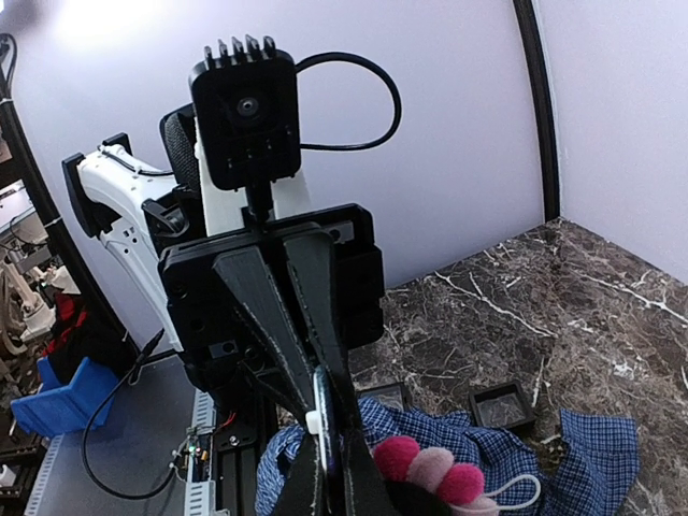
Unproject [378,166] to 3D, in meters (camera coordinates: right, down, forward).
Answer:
(0.082, -0.172, 0.663)

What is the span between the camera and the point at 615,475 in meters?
0.261

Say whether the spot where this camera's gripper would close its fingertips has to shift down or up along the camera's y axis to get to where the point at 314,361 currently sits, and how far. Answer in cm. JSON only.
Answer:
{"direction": "up", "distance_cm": 2.0}

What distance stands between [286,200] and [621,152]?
67.1cm

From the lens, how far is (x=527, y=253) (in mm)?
670

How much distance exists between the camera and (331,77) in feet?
1.903

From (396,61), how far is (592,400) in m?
0.615

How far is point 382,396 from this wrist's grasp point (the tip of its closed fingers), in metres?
0.417

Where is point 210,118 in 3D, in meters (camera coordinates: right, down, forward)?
(-0.042, -0.047, 0.114)

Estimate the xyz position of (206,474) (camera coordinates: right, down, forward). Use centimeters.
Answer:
(-17.9, 30.3, 43.7)

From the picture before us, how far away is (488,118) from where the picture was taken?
0.669 metres

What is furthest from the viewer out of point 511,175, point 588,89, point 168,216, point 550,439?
point 511,175

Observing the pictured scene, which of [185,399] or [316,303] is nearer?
[316,303]

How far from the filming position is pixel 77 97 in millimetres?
492

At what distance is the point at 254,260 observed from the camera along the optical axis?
0.135 metres

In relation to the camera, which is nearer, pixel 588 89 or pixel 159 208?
pixel 159 208

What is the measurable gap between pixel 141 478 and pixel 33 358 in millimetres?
2284

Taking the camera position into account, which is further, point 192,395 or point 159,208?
point 192,395

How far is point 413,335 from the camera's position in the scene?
578 mm

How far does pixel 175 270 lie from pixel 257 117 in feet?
0.226

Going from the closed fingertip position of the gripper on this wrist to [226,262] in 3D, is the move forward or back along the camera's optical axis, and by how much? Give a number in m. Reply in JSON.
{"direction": "forward", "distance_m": 0.042}

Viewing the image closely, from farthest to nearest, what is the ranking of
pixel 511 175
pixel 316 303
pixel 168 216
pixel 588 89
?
1. pixel 511 175
2. pixel 588 89
3. pixel 168 216
4. pixel 316 303

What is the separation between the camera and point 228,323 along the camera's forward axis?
0.161 meters

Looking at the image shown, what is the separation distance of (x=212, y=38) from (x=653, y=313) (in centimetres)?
83.3

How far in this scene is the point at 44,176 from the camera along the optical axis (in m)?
0.528

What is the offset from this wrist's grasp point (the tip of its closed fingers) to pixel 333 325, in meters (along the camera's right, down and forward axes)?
(-0.001, -0.031, 0.024)

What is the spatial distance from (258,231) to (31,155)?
659mm
